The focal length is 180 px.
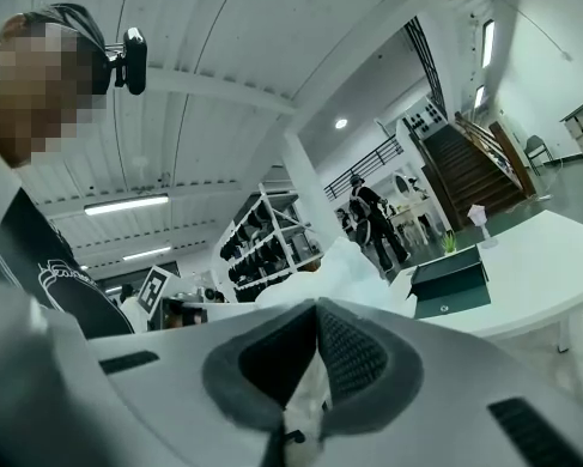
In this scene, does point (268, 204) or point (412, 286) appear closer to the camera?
point (412, 286)

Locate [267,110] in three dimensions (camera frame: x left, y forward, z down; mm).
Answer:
(342, 1969, -1520)

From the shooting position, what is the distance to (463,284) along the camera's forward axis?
0.400m

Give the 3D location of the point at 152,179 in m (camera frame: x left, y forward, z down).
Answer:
(2.015, 2.243, -0.714)

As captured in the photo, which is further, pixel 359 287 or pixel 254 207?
pixel 254 207

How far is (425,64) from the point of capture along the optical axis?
2307 mm

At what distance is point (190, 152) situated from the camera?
2143 millimetres

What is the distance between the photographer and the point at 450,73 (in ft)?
5.210

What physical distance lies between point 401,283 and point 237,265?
8.271 ft

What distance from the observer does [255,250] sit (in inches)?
89.99

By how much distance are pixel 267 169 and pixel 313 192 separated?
1.127m

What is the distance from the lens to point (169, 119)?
152.5 cm

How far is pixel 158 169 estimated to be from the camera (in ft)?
7.018

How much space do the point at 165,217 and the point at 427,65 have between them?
656.1 cm

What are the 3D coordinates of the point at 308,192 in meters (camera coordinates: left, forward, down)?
(-0.191, 2.066, -0.483)

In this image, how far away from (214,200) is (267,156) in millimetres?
1795

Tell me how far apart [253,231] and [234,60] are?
6.205ft

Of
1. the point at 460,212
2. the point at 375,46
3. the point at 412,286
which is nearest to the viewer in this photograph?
the point at 412,286

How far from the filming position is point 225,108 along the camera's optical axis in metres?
1.711

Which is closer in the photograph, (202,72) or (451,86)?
(202,72)

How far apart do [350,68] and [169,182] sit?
2.881 meters

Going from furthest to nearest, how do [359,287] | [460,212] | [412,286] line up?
[460,212] → [412,286] → [359,287]

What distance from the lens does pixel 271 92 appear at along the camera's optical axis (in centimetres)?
170.2
